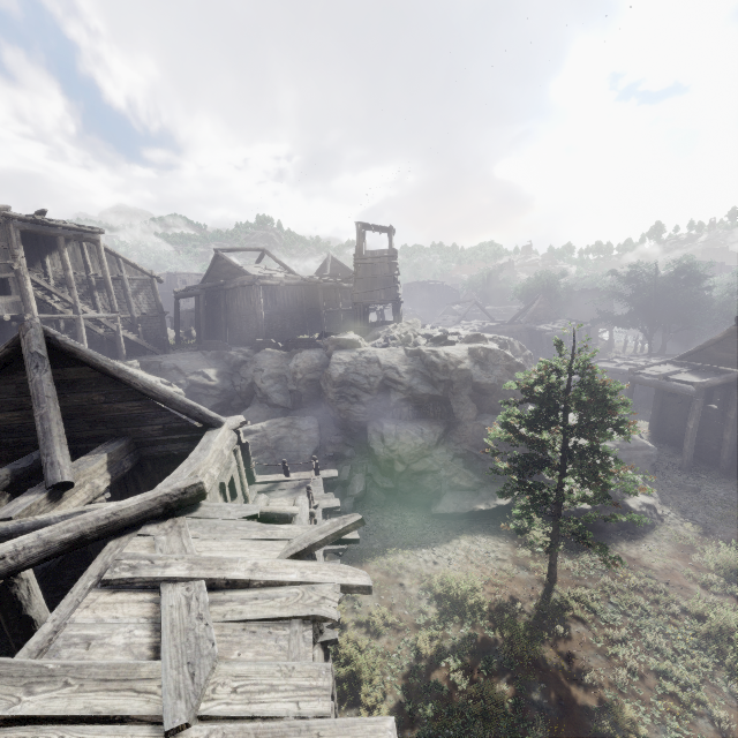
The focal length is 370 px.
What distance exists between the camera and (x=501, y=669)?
9297 mm

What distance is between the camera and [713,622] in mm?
10328

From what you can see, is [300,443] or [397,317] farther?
[397,317]

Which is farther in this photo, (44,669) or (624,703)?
(624,703)

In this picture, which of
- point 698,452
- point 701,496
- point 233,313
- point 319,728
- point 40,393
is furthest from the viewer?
point 233,313

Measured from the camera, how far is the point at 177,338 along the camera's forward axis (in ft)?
113

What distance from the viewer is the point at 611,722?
8109 millimetres

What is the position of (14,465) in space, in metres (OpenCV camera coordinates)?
(-8.14, 2.21, 8.47)

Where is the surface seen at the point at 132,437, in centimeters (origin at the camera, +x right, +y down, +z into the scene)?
(-656, 190, 1022)

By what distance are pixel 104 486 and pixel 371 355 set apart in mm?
13753

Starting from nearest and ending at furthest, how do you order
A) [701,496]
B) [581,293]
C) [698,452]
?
[701,496] < [698,452] < [581,293]

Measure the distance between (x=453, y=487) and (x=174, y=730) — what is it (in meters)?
14.5

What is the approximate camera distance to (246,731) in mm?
3102

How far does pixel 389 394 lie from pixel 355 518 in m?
13.6

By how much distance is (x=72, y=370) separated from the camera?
9797 millimetres

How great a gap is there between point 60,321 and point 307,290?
60.0 feet

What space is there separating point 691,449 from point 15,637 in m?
25.9

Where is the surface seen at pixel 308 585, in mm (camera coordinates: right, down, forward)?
(-778, 2779, 4742)

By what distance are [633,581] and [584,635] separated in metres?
3.22

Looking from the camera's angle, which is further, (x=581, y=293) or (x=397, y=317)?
(x=581, y=293)

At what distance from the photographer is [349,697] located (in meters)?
8.70

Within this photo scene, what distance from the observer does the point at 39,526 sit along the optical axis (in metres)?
5.91

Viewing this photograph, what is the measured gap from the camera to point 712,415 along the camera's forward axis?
20047mm
